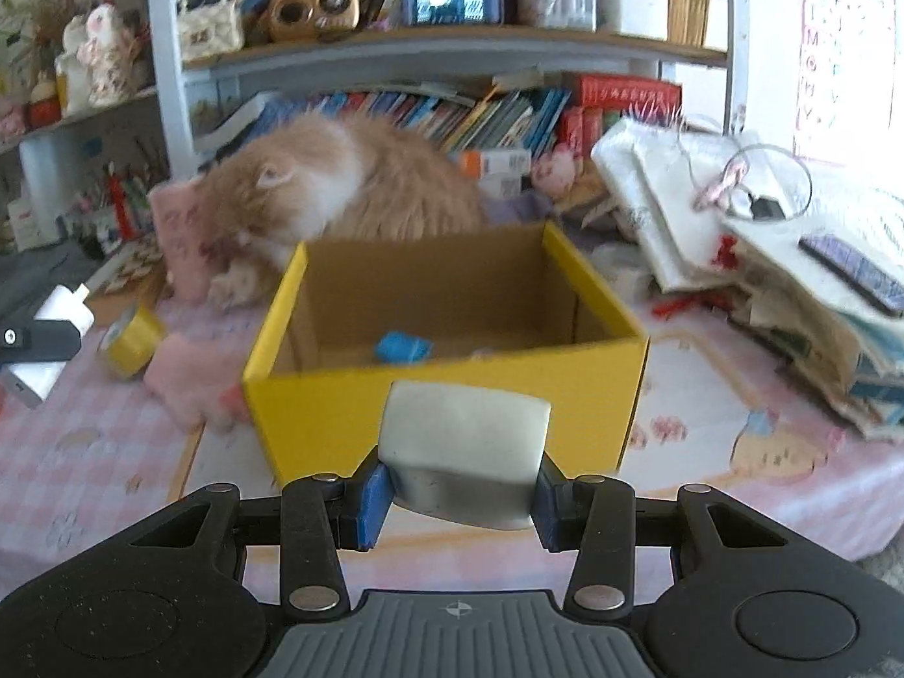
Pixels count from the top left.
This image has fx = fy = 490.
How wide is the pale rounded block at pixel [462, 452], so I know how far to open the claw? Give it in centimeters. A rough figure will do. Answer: Maybe 4 centimeters.
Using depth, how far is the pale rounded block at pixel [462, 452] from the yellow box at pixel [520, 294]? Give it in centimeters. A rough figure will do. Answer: About 37 centimeters apart.
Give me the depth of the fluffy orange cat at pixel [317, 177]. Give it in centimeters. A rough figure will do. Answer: It's 50 centimeters away.
